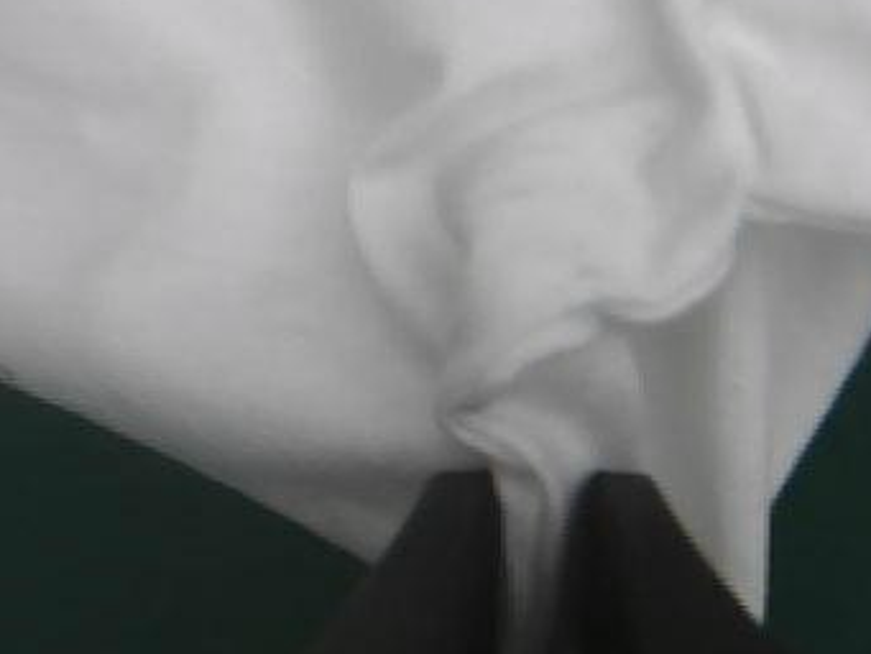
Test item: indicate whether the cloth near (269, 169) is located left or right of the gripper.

left

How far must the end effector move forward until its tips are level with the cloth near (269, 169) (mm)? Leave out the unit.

40

